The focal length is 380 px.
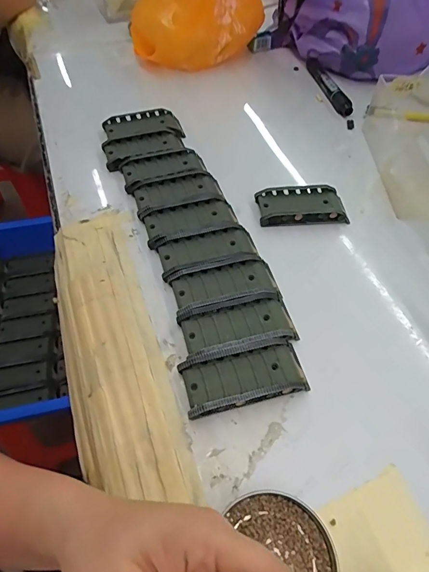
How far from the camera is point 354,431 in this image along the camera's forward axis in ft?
0.961

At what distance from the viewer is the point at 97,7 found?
2.199ft

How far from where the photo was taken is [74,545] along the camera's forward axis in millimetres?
187

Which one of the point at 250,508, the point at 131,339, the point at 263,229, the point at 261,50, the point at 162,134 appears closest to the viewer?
the point at 250,508

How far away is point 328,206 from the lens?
41.4cm

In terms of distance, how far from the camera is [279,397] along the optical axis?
1.000 ft

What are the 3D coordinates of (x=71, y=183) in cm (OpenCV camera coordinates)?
(-16.2, -11.5, 43.4)

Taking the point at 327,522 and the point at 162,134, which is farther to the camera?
the point at 162,134

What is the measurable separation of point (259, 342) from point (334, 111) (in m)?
0.400

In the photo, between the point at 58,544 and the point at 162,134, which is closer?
the point at 58,544

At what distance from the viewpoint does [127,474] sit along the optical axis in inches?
10.42

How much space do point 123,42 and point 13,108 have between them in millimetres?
317

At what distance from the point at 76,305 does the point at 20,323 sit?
374mm

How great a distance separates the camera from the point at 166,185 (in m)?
0.427

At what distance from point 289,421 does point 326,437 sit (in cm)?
2.9

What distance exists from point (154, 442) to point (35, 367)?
41.0cm

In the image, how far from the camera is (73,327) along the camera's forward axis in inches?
13.14

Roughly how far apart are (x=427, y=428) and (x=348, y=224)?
216 mm

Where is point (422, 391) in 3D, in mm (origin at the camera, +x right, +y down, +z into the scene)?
(169, 86, 313)

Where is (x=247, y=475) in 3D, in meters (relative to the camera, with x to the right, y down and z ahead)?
(0.023, 0.134, 0.272)

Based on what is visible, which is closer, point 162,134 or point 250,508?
point 250,508

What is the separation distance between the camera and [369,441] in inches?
11.42

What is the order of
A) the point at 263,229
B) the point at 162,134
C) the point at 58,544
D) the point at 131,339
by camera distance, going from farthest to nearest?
the point at 162,134 → the point at 263,229 → the point at 131,339 → the point at 58,544
